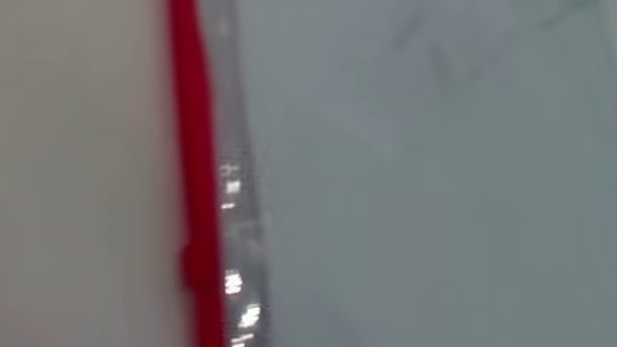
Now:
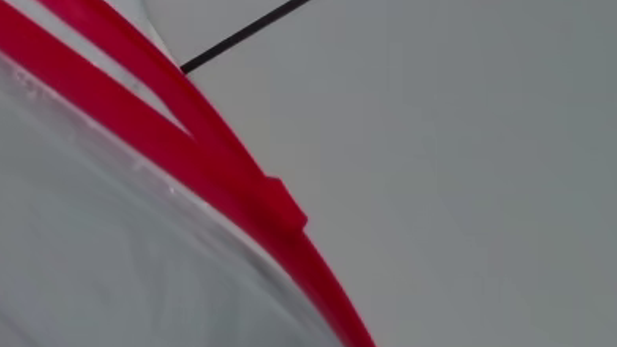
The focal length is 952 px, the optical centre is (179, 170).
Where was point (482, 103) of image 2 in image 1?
out of view
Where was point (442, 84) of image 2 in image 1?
out of view
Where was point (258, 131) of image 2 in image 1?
out of view
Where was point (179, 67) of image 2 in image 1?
out of view
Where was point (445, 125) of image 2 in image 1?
out of view
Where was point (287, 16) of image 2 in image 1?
out of view
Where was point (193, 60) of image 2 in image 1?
out of view
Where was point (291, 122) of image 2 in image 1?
out of view
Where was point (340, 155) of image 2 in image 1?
out of view
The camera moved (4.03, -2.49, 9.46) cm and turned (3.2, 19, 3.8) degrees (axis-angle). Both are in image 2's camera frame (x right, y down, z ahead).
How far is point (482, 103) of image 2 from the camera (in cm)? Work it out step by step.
Match in image 1: out of view, so can't triangulate
Depth by eye ≈ 35.7 cm
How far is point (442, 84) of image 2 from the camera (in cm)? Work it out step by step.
Match in image 1: out of view, so can't triangulate
Depth by eye ≈ 36.0 cm
